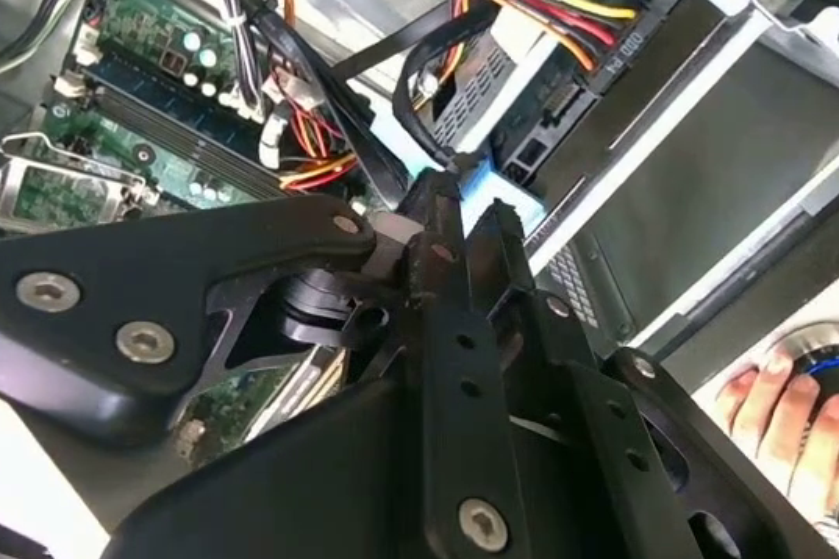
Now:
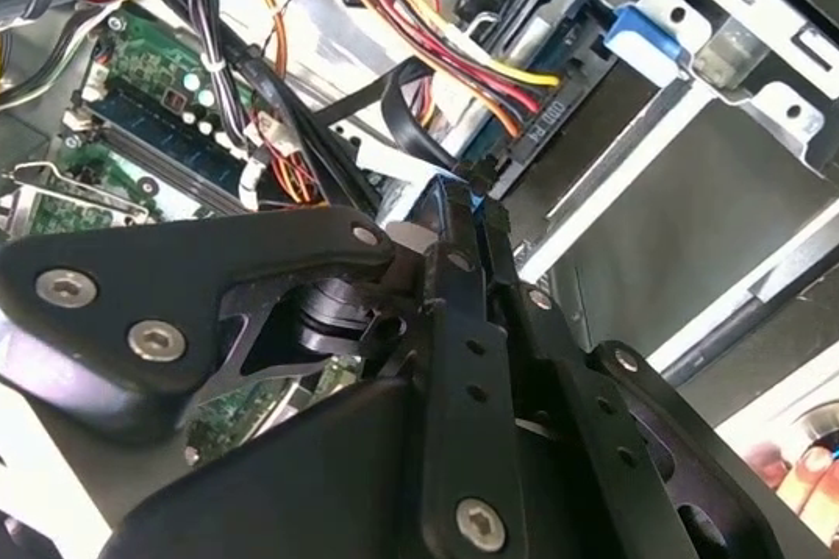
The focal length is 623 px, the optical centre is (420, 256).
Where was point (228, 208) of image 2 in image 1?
[234, 173]
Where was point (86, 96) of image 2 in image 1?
[81, 59]
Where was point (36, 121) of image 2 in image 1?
[16, 91]
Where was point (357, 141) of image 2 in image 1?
[367, 100]
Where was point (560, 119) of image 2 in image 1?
[636, 50]
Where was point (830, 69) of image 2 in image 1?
out of view
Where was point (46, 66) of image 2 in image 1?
[29, 30]
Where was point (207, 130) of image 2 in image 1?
[210, 91]
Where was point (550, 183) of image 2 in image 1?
[614, 116]
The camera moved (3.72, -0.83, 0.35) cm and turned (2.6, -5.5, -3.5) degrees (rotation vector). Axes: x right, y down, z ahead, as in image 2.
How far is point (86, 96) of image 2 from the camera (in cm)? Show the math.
In image 1: (81, 59)
Lens distortion: small
With the camera's turn undone = (81, 59) rotated by (-2.6, 5.5, 3.5) degrees = (170, 80)
Disparity in x = 170 - 86 = 84 px
Pixels from centre = 170 - 420 = -250 px
Depth = (focal length · move right - pixels from centre · move ahead) / disparity = (623 · 3.72 - (-250) · 0.35) / 84 = (2317.56 - (-87.5)) / 84 = 2405.06 / 84 = 28.6 cm
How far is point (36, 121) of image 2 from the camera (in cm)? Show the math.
In image 1: (16, 91)
Lens distortion: small
With the camera's turn undone = (16, 91) rotated by (-2.6, 5.5, 3.5) degrees = (109, 108)
Disparity in x = 109 - 36 = 73 px
Pixels from centre = 109 - 420 = -311 px
Depth = (focal length · move right - pixels from centre · move ahead) / disparity = (623 · 3.72 - (-311) · 0.35) / 73 = (2317.56 - (-108.85)) / 73 = 2426.41 / 73 = 33.2 cm
